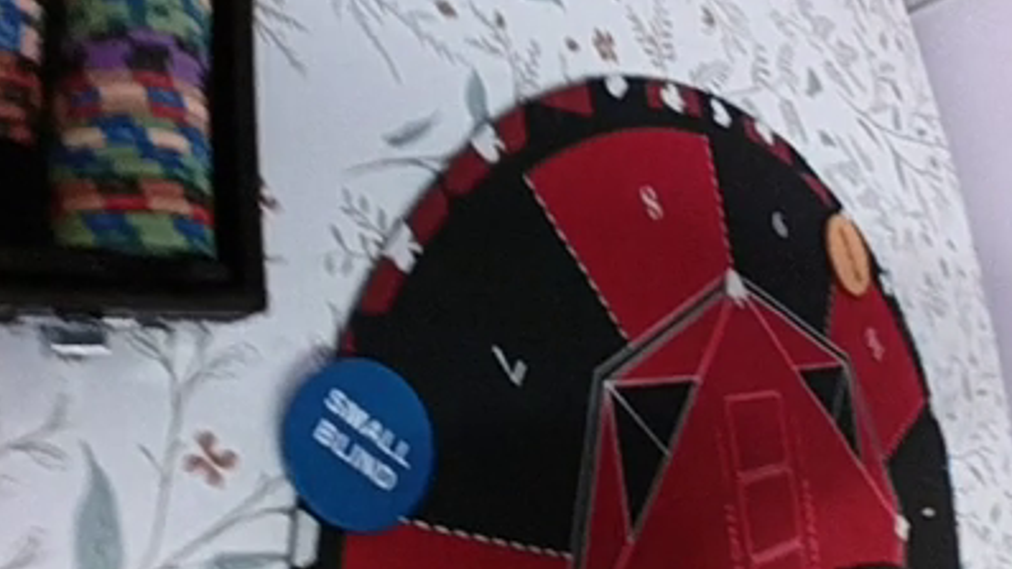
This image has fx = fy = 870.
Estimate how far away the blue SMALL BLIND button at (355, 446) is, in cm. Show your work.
True size ≈ 4.9 cm
Endpoints: (355, 358), (355, 532)
Size in pixels = 532 − 358 = 174 px
Depth = focal length × true size / size in pixels = 870 × 4.9 / 174 = 24.5 cm
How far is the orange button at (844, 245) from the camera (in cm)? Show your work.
True size ≈ 5.0 cm
Endpoints: (835, 215), (861, 295)
Size in pixels = √((861 − 835)² + (295 − 215)²) = 84 px
Depth = focal length × true size / size in pixels = 870 × 5.0 / 84 = 51.8 cm
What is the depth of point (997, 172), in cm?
75.3
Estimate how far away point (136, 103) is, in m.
0.18
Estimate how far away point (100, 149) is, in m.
0.17
